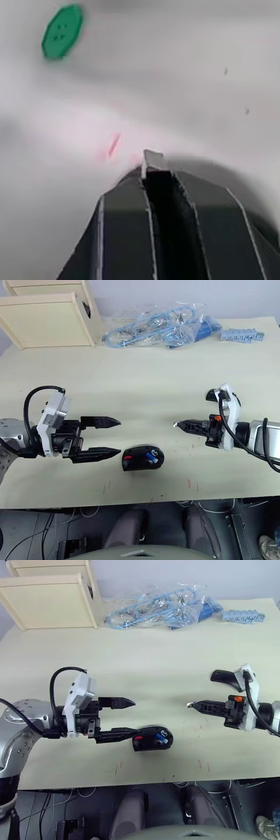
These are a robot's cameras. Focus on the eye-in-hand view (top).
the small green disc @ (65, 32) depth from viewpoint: 0.40 m
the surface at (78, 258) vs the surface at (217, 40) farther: the surface at (217, 40)
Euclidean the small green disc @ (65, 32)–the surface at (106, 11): 0.04 m
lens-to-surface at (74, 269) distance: 0.07 m
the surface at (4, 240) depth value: 0.37 m
